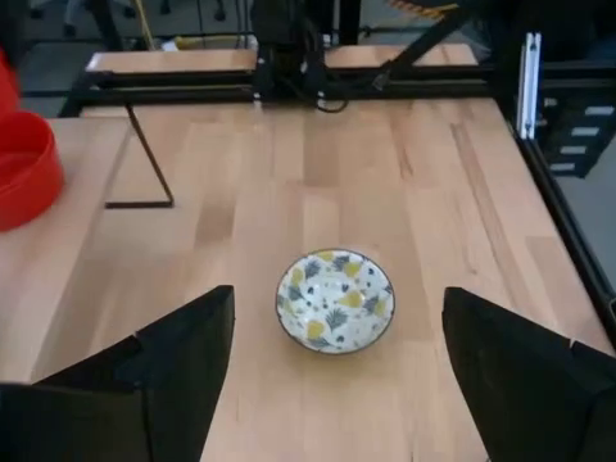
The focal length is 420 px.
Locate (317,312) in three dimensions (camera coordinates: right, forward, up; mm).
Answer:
(10, 462, -91)

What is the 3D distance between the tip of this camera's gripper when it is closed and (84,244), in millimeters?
317

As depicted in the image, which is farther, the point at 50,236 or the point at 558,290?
the point at 558,290

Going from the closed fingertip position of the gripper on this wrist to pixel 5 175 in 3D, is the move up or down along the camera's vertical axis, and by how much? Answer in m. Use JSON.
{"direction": "up", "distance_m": 0.073}

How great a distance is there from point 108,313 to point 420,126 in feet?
1.756

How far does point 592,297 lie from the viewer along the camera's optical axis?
48.6 cm

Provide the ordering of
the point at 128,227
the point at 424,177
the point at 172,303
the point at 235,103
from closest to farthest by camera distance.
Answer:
the point at 172,303
the point at 128,227
the point at 424,177
the point at 235,103

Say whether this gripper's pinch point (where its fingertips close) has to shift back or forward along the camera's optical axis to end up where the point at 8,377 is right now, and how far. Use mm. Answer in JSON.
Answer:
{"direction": "forward", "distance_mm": 170}

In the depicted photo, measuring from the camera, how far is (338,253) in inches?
18.11

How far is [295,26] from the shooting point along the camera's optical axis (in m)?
0.605

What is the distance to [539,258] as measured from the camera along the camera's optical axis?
1.701 feet

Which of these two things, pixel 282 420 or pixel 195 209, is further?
pixel 195 209

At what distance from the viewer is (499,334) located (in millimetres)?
80

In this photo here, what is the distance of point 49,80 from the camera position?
2312mm

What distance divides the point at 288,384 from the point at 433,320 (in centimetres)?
17.6

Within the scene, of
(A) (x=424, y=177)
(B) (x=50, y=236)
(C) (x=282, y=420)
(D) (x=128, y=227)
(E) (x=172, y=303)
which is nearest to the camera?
(B) (x=50, y=236)

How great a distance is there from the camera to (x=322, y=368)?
433mm

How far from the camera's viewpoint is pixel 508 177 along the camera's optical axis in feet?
1.998

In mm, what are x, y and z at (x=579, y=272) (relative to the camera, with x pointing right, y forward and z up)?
(332, 509, -51)

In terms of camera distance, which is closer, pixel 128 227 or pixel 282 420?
pixel 282 420

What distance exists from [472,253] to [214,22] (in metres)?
2.644

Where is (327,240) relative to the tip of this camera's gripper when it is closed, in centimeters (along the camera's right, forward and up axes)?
(1.7, 42.8, 0.8)

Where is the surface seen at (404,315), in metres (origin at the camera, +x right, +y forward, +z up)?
(0.109, 0.471, -0.095)

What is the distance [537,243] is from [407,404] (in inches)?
10.95

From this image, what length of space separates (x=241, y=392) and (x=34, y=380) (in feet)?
0.630

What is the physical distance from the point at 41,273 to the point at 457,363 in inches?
13.59

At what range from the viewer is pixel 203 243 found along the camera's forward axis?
53.7cm
